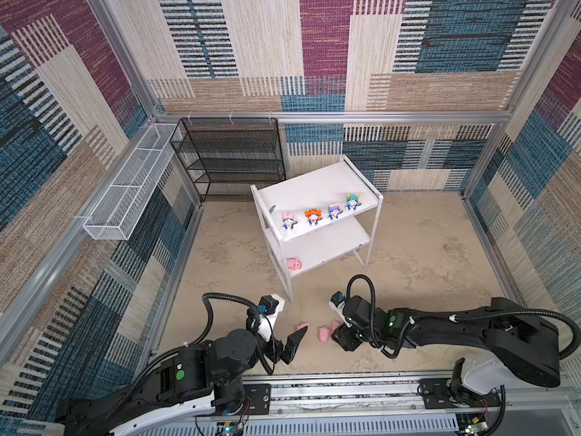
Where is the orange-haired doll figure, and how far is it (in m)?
(313, 215), 0.671 m
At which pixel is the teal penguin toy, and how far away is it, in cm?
(352, 200), 70.1 cm
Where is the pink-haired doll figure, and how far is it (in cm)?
(288, 221), 66.6 cm
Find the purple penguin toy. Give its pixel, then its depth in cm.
(334, 210), 68.3 cm
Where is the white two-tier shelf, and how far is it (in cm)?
(314, 216), 67.2 cm
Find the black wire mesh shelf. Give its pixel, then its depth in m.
(223, 158), 1.119 m
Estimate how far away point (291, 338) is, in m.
0.598
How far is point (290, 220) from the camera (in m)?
0.664
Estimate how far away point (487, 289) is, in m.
0.948
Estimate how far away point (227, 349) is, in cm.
48.6
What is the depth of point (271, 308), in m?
0.565
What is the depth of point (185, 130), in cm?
96.3
